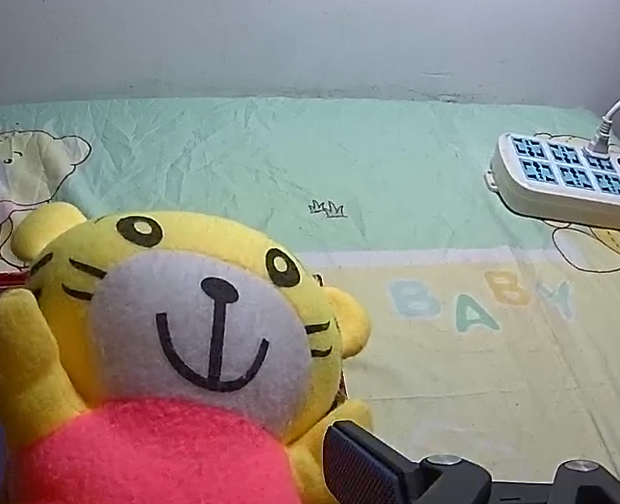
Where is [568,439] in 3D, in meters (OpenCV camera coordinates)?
(0.184, 0.124, 0.395)

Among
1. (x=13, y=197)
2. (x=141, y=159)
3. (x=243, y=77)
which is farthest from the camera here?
(x=243, y=77)

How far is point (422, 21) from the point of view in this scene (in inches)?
25.67

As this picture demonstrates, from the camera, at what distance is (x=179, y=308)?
0.187 meters

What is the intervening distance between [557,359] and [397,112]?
34.1 centimetres

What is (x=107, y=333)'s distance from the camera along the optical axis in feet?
0.585

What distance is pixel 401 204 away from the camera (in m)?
0.562

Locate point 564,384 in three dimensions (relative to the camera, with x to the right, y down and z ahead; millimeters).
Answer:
(192, 93, 431)

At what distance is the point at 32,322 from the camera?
0.165 meters

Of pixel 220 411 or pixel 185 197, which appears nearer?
pixel 220 411

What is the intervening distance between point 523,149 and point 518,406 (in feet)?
0.925

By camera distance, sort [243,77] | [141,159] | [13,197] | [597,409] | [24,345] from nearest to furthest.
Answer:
1. [24,345]
2. [597,409]
3. [13,197]
4. [141,159]
5. [243,77]

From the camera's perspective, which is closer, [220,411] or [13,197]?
[220,411]

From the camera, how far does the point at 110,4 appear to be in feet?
1.922

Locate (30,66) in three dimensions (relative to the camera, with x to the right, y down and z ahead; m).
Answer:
(-0.295, -0.207, 0.614)

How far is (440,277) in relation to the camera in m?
0.497

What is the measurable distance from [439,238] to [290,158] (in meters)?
0.164

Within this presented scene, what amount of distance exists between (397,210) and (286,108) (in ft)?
0.618

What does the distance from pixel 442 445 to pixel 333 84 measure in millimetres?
438

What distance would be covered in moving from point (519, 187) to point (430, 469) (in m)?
0.500

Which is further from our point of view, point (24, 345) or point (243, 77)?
point (243, 77)

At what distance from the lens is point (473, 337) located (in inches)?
17.86

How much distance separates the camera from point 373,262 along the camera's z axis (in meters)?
0.502
